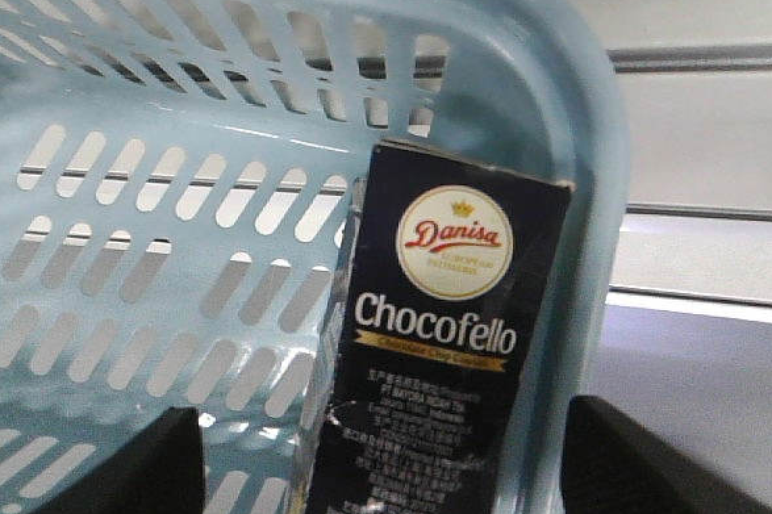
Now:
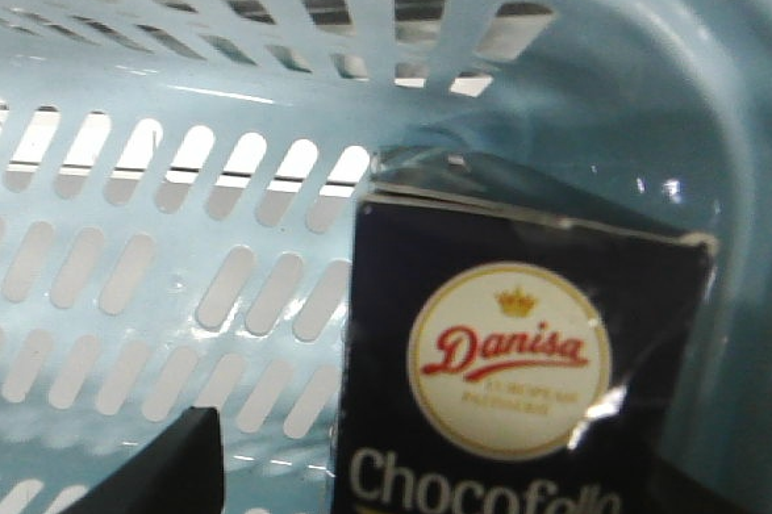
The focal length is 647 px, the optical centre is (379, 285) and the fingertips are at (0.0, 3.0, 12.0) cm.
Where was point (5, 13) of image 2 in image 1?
[83, 51]
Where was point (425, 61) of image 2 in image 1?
[382, 95]
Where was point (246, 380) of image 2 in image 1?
[236, 363]
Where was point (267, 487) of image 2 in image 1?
[248, 456]
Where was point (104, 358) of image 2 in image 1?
[119, 339]
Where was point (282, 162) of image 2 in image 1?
[278, 185]
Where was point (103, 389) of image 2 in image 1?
[115, 367]
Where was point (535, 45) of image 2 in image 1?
[446, 79]
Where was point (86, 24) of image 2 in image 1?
[141, 63]
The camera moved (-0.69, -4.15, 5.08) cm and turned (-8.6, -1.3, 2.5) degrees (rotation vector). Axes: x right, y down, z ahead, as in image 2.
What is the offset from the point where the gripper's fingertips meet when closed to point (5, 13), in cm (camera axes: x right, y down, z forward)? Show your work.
Same point in image 1: (83, 51)
Lens distortion: small
With the camera's turn undone = (83, 51) rotated by (8.6, 1.3, -2.5) degrees = (69, -49)
Parallax in x = 69 - 5 = 64 px
Pixels from centre = 69 - 379 = -310 px
Depth = (focal length * move right - pixels from centre * move ahead) / parallax = (647 * (-0.69) - (-310) * 5.08) / 64 = (-446.43 - (-1574.8)) / 64 = 1128.37 / 64 = 17.6 cm
Right of the camera = (x - centre x) * depth / focal length = (5 - 379) * 17.6 / 647 = -10.2 cm
Down from the camera = (y - centre y) * depth / focal length = (13 - 285) * 17.6 / 647 = -7.4 cm
Offset = (right, down, depth) - fingertips = (-10.2, -7.4, 17.6) - (0.0, 3.0, 12.0) = (-10.2, -10.4, 5.6) cm
Between the fingers? no
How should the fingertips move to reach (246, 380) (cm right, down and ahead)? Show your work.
Same point in image 1: (236, 363)
Lens distortion: small
With the camera's turn undone = (236, 363) rotated by (8.6, 1.3, -2.5) degrees = (254, 271)
Parallax in y = 271 - 380 = -109 px
Pixels from centre = 271 - 285 = -14 px
Depth = (focal length * move down - pixels from centre * move ahead) / parallax = (647 * (-4.15) - (-14) * 5.08) / (-109) = (-2685.05 - (-71.12)) / (-109) = -2613.93 / (-109) = 24.0 cm
Right of the camera = (x - centre x) * depth / focal length = (246 - 379) * 24.0 / 647 = -4.9 cm
Down from the camera = (y - centre y) * depth / focal length = (380 - 285) * 24.0 / 647 = 3.5 cm
Offset = (right, down, depth) - fingertips = (-4.9, 3.5, 24.0) - (0.0, 3.0, 12.0) = (-4.9, 0.5, 12.0) cm
Between the fingers? no
